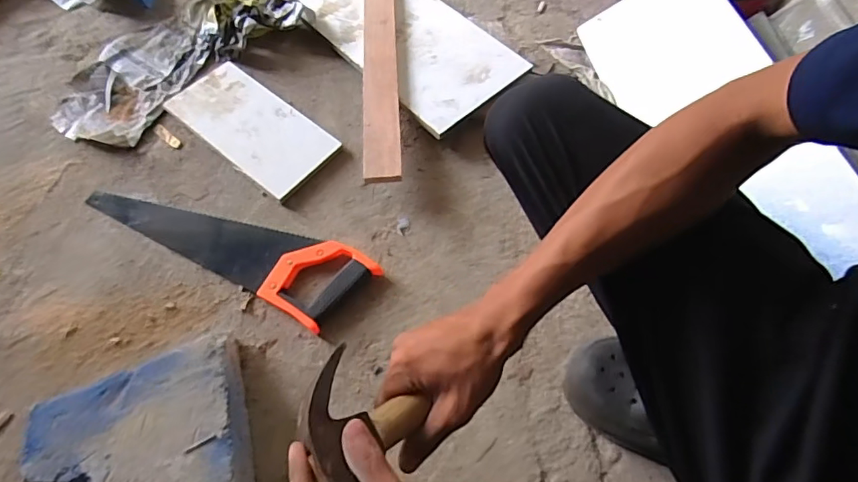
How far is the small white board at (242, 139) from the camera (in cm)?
80.9
